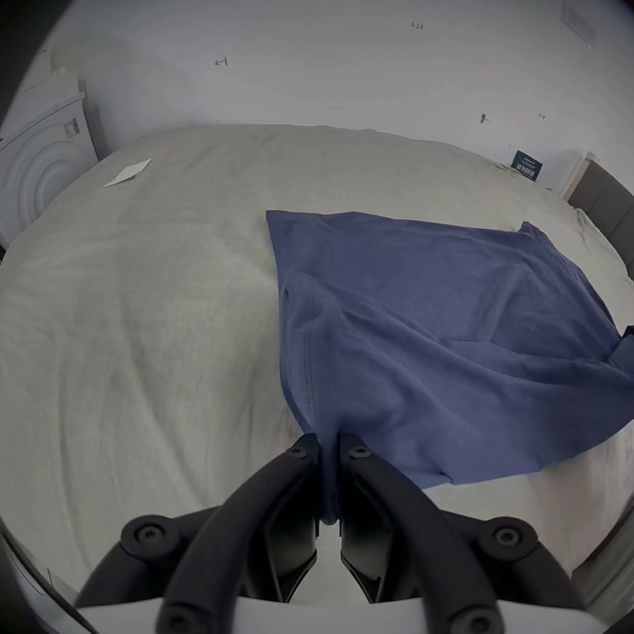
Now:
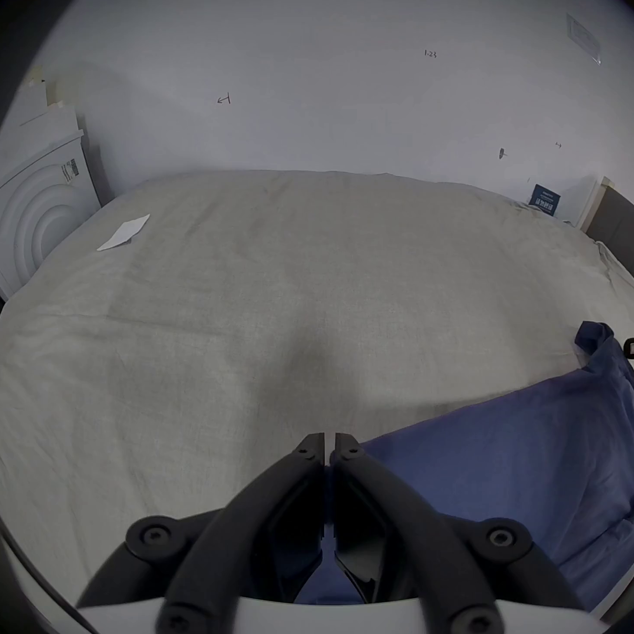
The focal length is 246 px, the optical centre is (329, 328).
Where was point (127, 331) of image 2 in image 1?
[135, 231]
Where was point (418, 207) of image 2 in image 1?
[394, 154]
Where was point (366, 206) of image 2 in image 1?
[346, 150]
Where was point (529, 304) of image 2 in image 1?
[486, 229]
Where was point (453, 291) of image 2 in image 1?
[412, 208]
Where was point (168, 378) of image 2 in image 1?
[169, 255]
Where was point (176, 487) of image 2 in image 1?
[163, 328]
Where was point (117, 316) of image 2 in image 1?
[125, 224]
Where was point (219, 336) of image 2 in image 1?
[213, 225]
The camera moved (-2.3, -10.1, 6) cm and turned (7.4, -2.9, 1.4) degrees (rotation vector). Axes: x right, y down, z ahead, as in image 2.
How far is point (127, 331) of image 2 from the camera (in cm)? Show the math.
In image 1: (135, 231)
Lens distortion: too large to triangulate
Estimated depth ≈ 23.6 cm
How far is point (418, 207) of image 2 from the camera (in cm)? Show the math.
In image 1: (394, 154)
Lens distortion: too large to triangulate
Estimated depth ≈ 50.7 cm
